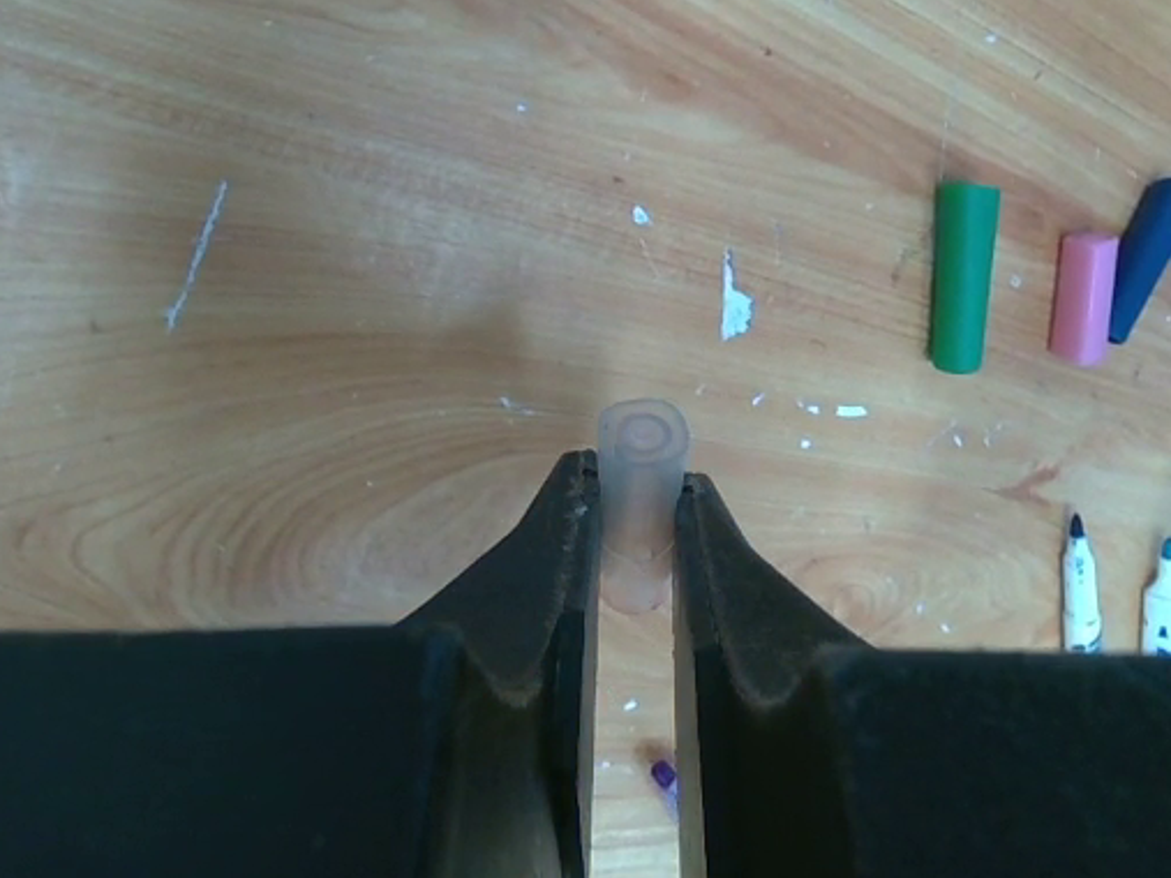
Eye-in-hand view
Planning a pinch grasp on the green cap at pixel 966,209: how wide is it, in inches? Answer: Just about 0.4 in.
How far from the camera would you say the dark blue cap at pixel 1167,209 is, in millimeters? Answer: Close to 220 mm.
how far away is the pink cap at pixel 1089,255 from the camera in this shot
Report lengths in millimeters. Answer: 209 mm, roughly.
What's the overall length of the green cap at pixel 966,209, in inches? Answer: close to 1.6 in
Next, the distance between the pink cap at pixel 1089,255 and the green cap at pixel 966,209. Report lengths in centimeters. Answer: Somewhere around 4.4 cm.
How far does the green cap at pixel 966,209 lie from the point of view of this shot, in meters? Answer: Looks like 0.186 m.
